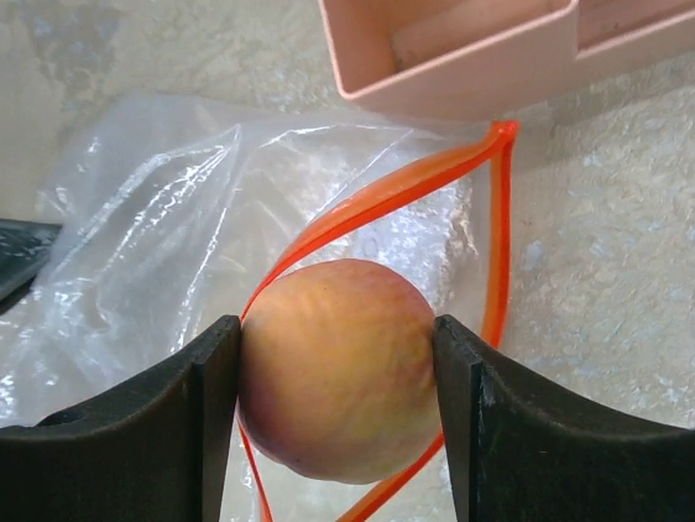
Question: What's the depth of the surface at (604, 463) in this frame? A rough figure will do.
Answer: It's about 5 centimeters away.

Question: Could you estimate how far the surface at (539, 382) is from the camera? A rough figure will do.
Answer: Roughly 9 centimeters.

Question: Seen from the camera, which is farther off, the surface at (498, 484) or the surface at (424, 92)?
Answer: The surface at (424, 92) sits farther back.

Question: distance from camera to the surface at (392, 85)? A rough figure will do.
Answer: Roughly 18 centimeters.

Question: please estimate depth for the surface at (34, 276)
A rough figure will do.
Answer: 26 centimeters, roughly.

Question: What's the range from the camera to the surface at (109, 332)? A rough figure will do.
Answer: Approximately 35 centimeters.

